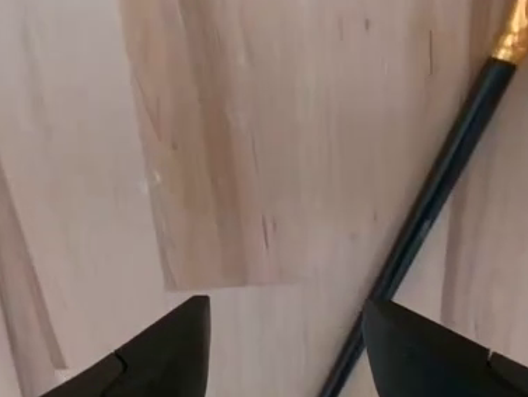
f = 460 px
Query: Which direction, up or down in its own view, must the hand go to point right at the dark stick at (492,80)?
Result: up
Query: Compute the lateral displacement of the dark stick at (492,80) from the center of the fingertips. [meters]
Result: right: 0.055
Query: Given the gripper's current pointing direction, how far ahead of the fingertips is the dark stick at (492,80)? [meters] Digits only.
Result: 0.032
